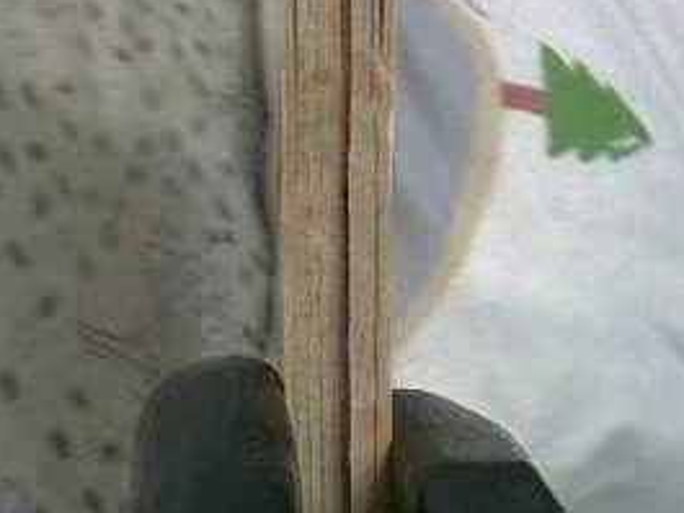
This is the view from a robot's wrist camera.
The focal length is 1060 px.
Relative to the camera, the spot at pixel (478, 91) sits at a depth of 0.387 m.
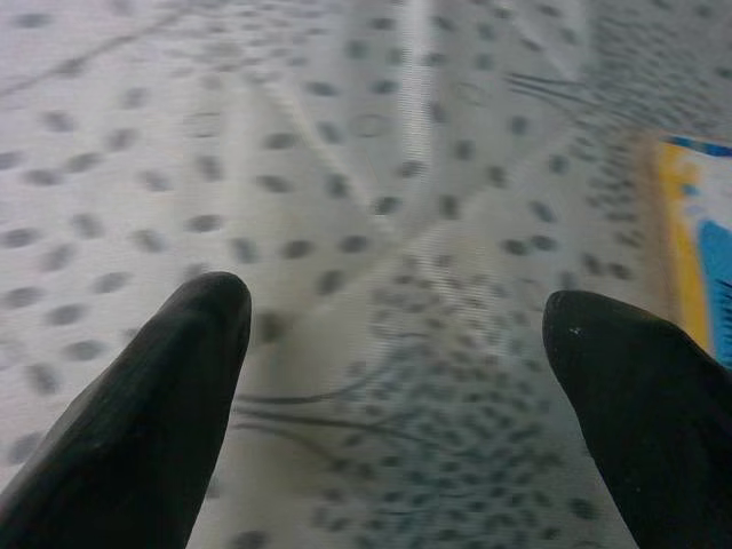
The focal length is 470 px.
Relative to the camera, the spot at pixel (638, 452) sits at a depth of 0.070 m.
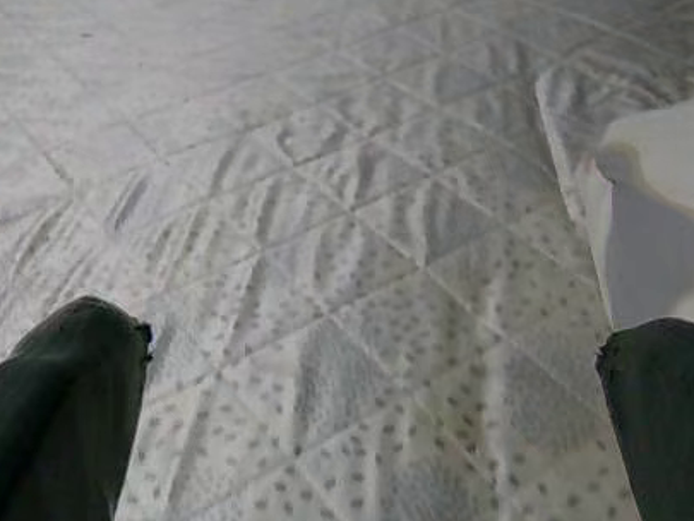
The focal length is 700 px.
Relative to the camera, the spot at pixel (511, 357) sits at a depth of 0.533 m.
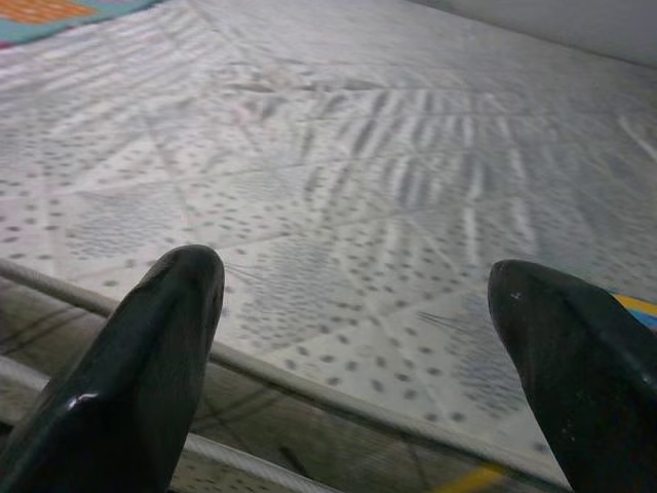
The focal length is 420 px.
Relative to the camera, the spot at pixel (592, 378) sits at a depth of 0.065 m.
